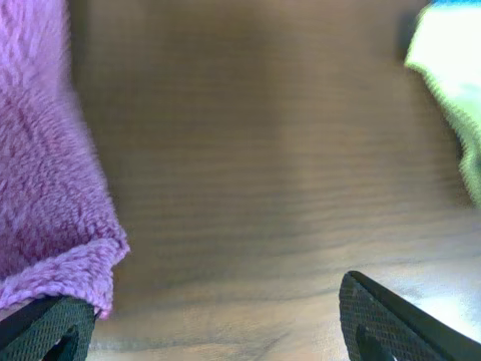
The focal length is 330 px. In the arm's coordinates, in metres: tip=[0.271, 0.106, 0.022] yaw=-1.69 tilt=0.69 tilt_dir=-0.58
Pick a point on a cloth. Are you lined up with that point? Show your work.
Cloth: pixel (9, 234)
Where the gripper would land if lowered straight down: (180, 281)
Error right in the image ≈ -0.061 m
Error up in the image ≈ 0.018 m
Image right, in the arm's axes = (cos(yaw), sin(yaw)) = (cos(-1.69), sin(-1.69)) = (-0.119, -0.993)
Image up, in the arm's axes = (-sin(yaw), cos(yaw)) = (0.993, -0.119)
Move = error right × image right + error up × image up = -0.061 × (-0.119, -0.993) + 0.018 × (0.993, -0.119) = (0.025, 0.058) m
Target = tip + move = (0.271, 0.106) + (0.025, 0.058) = (0.296, 0.164) m
Length of the move = √(0.025² + 0.058²) = 0.063 m
Lined up (within 0.02 m)? 0.063 ≥ 0.02, so no
